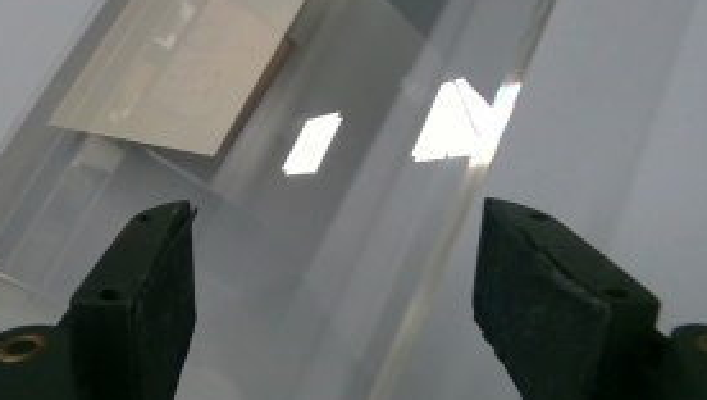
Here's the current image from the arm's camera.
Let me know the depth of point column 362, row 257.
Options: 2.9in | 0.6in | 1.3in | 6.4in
6.4in
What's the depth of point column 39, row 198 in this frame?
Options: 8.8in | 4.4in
8.8in
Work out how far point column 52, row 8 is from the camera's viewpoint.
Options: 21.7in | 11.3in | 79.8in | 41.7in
11.3in
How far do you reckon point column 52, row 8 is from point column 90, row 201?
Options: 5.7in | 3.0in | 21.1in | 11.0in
5.7in
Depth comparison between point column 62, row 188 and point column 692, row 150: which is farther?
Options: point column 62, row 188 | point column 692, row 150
point column 62, row 188
